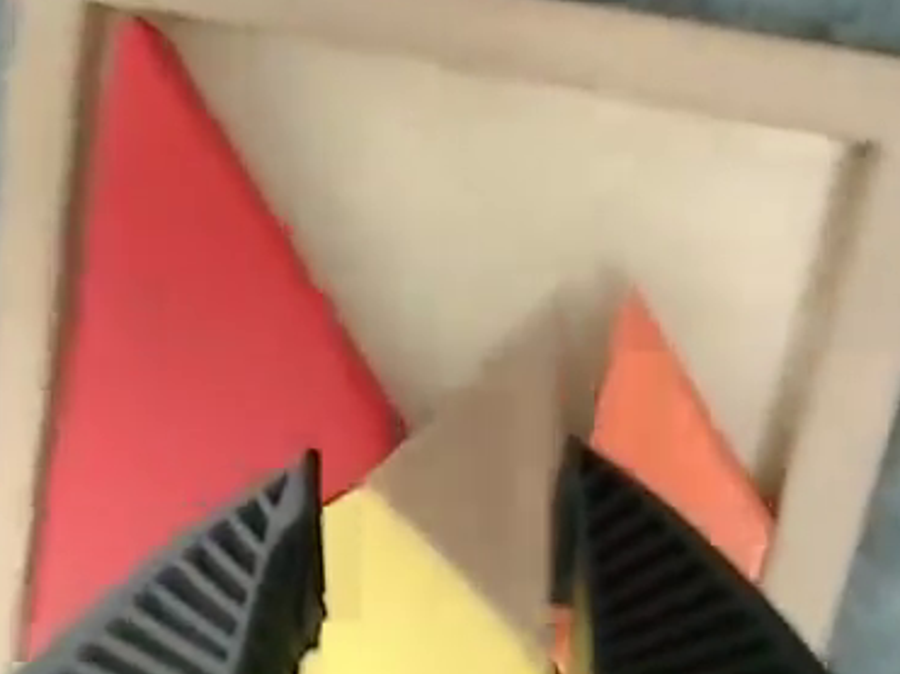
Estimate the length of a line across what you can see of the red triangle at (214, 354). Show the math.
Actual size: about 4.4 cm
Endpoints: (67, 334), (374, 376)
Size in pixels = sqrt((374 - 67)^2 + (376 - 334)^2) = 310 px
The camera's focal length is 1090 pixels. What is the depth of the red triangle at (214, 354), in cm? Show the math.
Depth = focal length * actual size / size in pixels = 1090 * 4.4 / 310 = 15.5 cm
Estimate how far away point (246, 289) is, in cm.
14.8
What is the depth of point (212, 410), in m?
0.152
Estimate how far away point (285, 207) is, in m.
0.152
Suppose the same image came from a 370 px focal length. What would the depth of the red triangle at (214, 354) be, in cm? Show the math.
Depth = focal length * actual size / size in pixels = 370 * 4.4 / 310 = 5.3 cm
